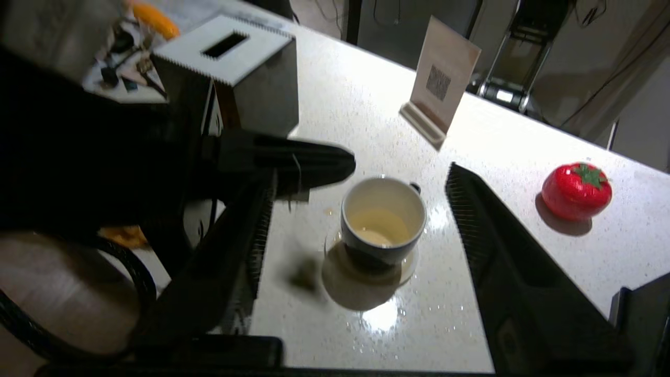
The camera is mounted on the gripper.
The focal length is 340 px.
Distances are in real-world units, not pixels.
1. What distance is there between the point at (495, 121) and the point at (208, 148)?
approx. 21.5 inches
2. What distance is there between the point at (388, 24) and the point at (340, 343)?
approx. 74.1 inches
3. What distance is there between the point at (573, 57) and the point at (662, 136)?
approx. 34.5 inches
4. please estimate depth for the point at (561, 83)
approx. 62.7 inches
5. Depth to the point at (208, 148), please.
approx. 6.9 inches
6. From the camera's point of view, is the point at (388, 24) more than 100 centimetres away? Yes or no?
yes
